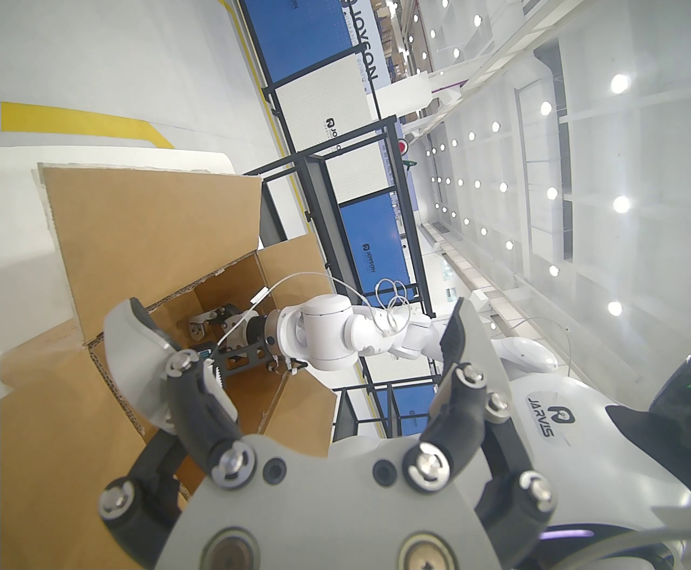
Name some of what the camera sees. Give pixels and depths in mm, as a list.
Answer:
- box (152,226): 215 mm

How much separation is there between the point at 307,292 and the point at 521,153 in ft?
17.95

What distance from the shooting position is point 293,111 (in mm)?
2730

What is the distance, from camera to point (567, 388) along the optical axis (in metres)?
0.40

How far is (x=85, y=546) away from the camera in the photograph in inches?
5.17

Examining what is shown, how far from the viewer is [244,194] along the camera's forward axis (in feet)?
1.18

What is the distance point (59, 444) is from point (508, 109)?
6.01 meters

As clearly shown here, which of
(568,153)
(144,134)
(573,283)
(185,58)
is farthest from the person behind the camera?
(573,283)

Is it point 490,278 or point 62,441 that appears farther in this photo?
point 490,278

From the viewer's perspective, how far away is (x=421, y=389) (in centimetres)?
314.4

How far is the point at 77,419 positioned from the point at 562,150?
5.50 metres

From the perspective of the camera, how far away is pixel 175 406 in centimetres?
7.7

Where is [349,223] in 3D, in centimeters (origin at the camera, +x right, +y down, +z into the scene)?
(22.2, -78.4, 306.7)

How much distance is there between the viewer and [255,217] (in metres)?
0.41

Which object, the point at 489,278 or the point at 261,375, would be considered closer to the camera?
the point at 261,375

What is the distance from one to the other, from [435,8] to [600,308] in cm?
566.0

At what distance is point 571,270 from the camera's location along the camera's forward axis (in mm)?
4146

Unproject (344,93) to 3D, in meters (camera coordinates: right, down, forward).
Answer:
(0.147, -1.983, 2.552)
